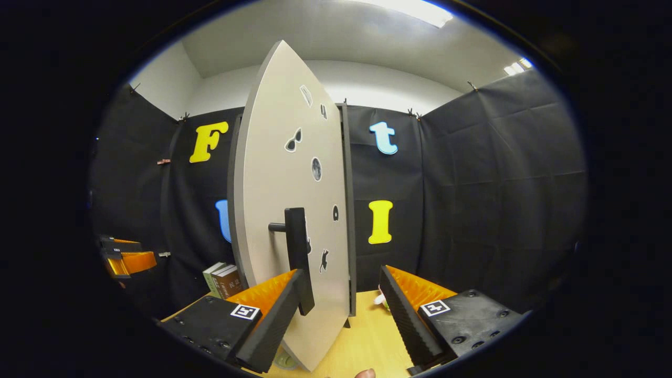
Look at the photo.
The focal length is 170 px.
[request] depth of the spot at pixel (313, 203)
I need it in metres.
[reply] about 0.285 m
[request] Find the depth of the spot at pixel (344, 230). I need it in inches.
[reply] about 18.0 in
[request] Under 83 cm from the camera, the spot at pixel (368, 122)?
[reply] nope
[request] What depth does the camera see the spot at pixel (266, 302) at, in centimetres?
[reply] about 8.3 cm
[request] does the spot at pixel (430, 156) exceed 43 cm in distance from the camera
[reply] yep
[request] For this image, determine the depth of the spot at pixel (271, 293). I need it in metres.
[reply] about 0.097 m
